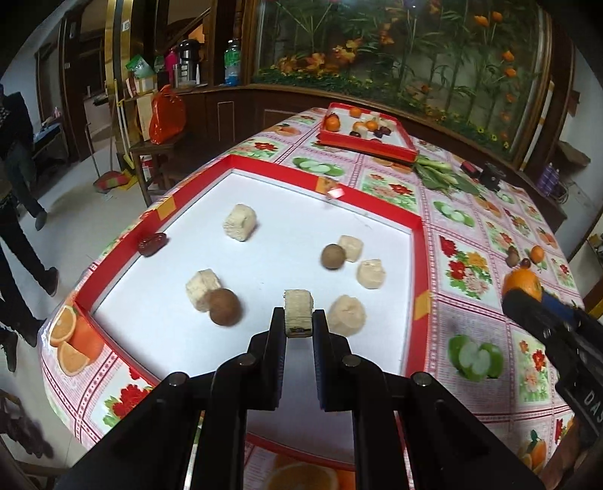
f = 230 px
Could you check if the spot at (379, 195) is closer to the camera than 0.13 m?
no
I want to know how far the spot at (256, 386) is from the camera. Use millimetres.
~71 mm
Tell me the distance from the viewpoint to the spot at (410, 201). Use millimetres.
~324 mm
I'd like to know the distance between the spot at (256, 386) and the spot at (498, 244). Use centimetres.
~42.5 cm
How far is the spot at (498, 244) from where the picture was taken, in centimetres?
~29.0 cm
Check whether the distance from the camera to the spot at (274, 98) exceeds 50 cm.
yes
